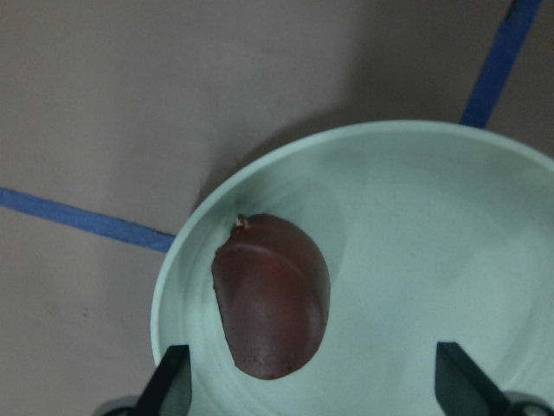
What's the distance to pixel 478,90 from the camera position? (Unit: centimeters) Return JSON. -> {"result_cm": 15.0}
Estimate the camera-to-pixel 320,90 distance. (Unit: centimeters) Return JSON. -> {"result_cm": 15.4}
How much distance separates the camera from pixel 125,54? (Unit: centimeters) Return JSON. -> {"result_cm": 15.4}
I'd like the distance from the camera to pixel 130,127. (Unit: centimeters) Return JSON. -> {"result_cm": 16.5}
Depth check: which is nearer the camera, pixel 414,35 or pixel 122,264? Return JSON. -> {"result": "pixel 414,35"}
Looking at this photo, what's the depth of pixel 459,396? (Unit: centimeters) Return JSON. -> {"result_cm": 12.6}
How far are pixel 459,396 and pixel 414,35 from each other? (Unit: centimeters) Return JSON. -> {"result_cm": 12.4}
